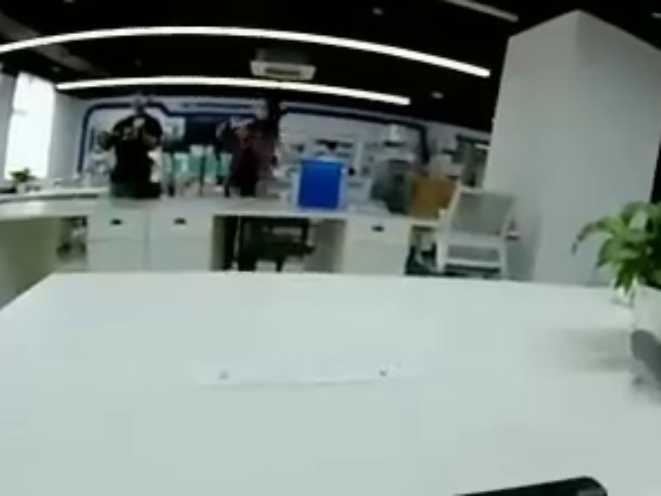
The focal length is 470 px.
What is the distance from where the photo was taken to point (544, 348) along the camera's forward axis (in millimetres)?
705

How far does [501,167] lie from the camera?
3.390 metres

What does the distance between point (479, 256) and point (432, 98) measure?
2754mm

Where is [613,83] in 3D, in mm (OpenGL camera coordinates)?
(1802, 1210, -2660)

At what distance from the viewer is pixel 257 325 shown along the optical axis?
2.443 feet

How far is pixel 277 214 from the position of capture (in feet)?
9.033

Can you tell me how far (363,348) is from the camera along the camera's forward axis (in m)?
0.668

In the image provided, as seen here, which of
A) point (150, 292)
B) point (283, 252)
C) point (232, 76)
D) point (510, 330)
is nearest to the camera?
point (510, 330)

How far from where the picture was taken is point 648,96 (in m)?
2.685

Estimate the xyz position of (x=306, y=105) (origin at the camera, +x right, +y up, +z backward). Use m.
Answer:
(-0.346, 1.568, -5.115)

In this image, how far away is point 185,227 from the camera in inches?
99.27

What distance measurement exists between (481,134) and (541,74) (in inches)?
71.00

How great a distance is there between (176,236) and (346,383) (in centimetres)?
216.2

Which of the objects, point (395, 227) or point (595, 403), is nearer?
point (595, 403)

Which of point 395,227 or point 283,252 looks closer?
point 395,227

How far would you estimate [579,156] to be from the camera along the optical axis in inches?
106.91

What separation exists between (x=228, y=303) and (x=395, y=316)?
30.7 cm

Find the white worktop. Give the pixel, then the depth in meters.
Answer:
[312,419], 0.465 meters
